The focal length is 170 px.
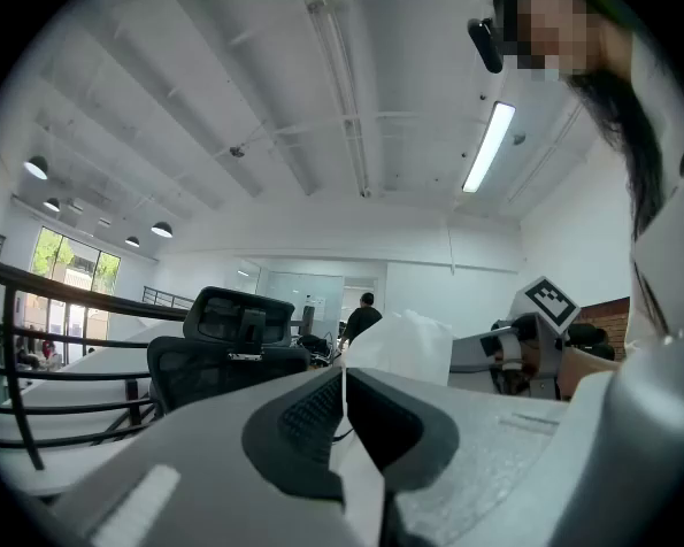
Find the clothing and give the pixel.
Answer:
(406,338)

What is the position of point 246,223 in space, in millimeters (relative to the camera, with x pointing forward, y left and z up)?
(3761, 2258, 1203)

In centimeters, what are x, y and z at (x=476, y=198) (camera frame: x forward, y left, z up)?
(239.9, -227.7, 130.7)

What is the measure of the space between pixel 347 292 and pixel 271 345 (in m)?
4.538

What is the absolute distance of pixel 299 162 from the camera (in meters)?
2.776

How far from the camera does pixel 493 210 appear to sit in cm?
239.4

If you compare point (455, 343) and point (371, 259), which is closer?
point (455, 343)

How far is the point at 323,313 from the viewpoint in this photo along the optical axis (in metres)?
4.715

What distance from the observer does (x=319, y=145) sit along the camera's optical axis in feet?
7.835

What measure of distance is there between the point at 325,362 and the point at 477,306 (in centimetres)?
241.0

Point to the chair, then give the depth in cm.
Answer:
(222, 343), 39.0 cm

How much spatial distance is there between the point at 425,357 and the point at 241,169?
13.707ft

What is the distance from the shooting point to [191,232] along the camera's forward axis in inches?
171.52

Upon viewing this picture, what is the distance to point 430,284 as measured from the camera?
2.507 meters

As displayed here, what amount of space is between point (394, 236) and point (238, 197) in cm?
386.3

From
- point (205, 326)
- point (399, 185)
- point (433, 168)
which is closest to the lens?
point (205, 326)

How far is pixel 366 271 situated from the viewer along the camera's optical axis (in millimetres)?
4642

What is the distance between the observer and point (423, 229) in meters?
2.716
